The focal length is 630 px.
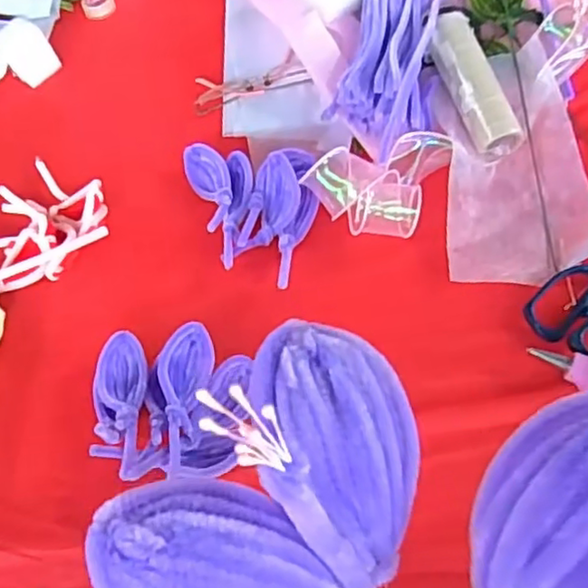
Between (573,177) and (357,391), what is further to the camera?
(573,177)

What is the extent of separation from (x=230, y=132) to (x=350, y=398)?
1.556 feet

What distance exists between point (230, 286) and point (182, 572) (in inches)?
14.47

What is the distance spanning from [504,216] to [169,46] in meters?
0.39

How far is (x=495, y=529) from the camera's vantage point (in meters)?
0.15

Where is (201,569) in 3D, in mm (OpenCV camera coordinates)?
(-19, 58, 128)

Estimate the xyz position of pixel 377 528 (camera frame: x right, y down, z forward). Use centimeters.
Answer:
(2.0, 5.7, 15.3)

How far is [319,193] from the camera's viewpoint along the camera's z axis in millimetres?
511

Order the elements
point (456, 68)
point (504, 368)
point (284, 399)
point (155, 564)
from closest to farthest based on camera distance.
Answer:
1. point (155, 564)
2. point (284, 399)
3. point (504, 368)
4. point (456, 68)

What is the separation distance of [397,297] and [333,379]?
13.03 inches

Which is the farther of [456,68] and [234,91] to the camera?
[234,91]

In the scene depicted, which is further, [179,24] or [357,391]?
[179,24]

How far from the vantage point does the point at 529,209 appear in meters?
0.52

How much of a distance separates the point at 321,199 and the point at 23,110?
363 millimetres

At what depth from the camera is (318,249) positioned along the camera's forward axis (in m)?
0.50

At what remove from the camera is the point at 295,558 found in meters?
0.14

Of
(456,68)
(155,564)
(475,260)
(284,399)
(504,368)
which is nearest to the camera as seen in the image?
(155,564)

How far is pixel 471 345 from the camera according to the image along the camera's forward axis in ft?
1.49

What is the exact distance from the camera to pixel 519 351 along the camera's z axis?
0.45 m

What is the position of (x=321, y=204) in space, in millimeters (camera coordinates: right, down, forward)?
(21, -73, 522)

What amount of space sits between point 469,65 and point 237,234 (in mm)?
242

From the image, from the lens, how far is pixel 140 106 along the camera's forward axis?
0.62 metres

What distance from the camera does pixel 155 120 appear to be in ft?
1.99
